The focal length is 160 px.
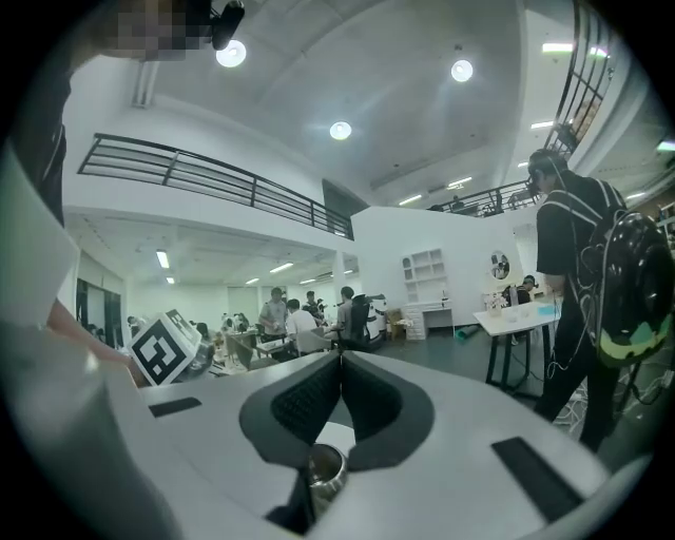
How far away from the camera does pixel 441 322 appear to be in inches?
139.15

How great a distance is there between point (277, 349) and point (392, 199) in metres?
8.948

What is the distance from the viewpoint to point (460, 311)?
3.193 meters

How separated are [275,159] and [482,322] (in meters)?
5.289

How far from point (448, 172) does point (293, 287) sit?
9.853 meters

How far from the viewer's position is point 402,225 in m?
4.228

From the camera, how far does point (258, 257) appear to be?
14.133 ft

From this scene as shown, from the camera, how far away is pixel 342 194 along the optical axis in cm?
657.5

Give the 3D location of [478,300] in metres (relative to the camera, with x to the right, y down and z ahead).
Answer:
(3.251, 0.619, 3.006)

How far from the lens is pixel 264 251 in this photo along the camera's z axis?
4.013 m

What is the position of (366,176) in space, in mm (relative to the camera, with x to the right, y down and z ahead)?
(1224, -4331, 6428)

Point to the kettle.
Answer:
[324, 466]

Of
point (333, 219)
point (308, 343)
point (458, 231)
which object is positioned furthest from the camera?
point (333, 219)

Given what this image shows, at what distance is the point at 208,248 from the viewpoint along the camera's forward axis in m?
3.212

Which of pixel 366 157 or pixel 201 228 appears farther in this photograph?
pixel 366 157

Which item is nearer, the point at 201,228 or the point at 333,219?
the point at 201,228

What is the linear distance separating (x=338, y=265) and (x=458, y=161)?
7.416 m

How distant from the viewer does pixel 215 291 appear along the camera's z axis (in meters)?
5.703
